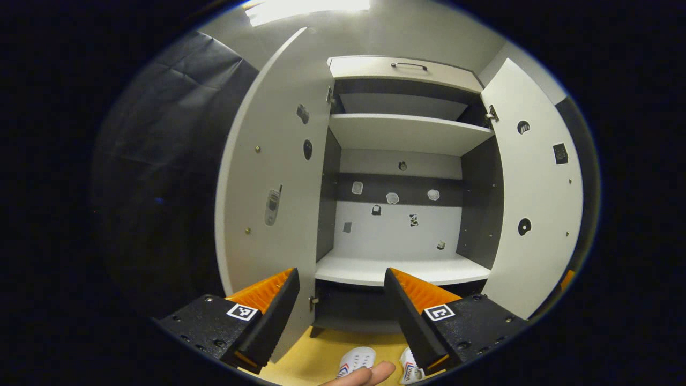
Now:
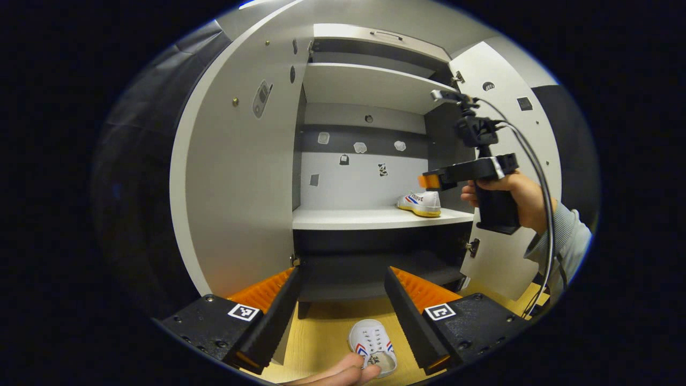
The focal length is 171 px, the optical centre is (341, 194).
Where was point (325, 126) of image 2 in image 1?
[359, 175]
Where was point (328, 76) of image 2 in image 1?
[355, 127]
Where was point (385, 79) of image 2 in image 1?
[413, 127]
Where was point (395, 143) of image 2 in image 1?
[429, 193]
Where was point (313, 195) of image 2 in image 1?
[345, 241]
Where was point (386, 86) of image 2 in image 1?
[416, 133]
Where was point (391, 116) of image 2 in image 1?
[426, 161]
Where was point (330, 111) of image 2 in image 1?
[364, 159]
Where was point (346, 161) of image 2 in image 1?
[378, 211]
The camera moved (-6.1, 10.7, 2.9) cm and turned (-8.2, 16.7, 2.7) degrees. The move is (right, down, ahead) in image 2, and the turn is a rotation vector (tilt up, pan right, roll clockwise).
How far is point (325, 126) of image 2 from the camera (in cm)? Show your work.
In image 1: (359, 175)
Lens distortion: too large to triangulate
Depth ~ 54.7 cm
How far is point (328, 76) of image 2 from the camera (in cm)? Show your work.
In image 1: (355, 127)
Lens distortion: too large to triangulate
Depth ~ 37.8 cm
